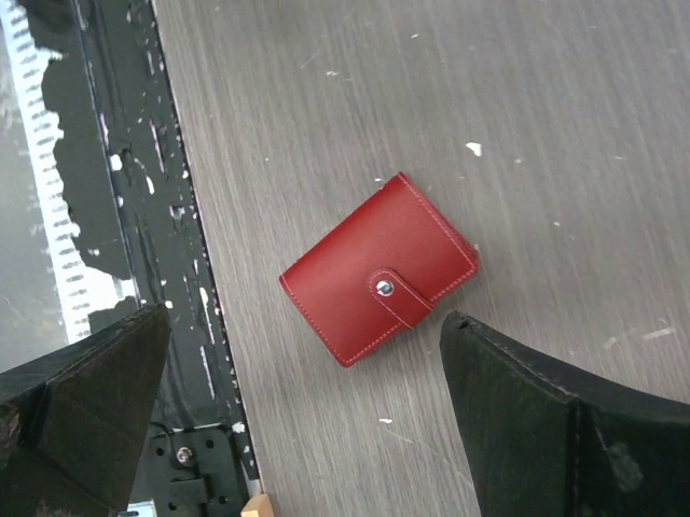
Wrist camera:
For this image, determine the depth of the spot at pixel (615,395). Roughly 0.083 metres
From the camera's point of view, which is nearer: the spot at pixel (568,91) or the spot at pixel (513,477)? The spot at pixel (513,477)
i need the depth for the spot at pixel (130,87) Roughly 0.336 metres
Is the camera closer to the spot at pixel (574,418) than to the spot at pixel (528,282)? Yes
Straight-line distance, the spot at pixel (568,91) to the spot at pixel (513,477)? Roughly 0.262 metres
